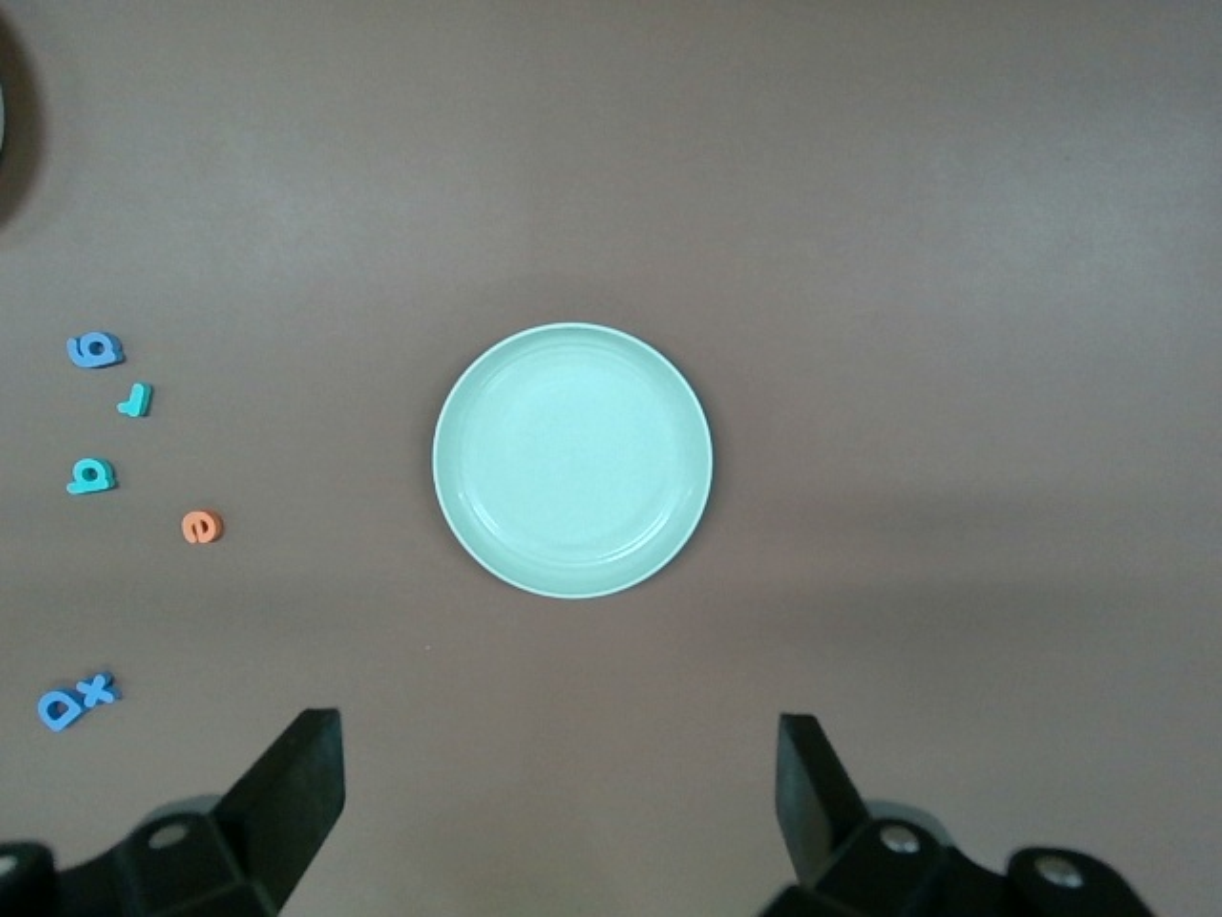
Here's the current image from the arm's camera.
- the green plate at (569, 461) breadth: 0.200 meters.
